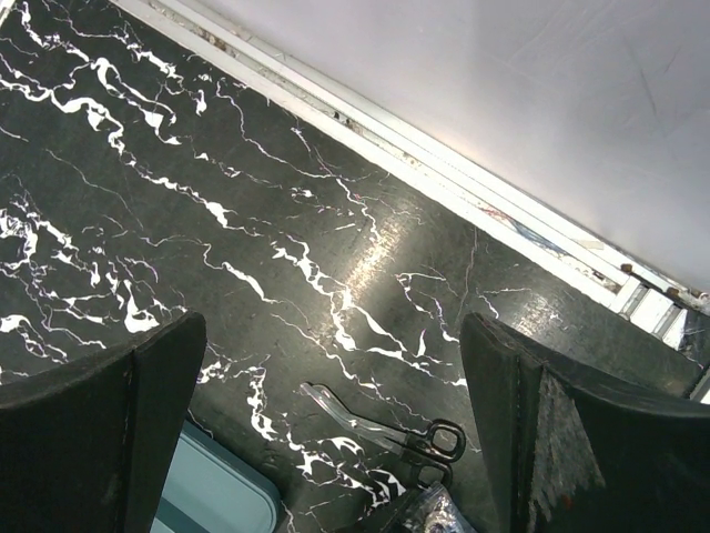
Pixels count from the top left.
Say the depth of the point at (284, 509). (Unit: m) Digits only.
0.379

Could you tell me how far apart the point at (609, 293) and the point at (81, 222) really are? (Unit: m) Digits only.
0.481

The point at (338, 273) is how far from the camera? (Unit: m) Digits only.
0.377

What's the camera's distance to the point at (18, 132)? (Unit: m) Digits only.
0.427

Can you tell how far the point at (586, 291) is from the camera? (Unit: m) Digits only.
0.349

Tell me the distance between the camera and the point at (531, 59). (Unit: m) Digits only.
0.216

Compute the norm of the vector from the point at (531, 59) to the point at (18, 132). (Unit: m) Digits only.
0.472

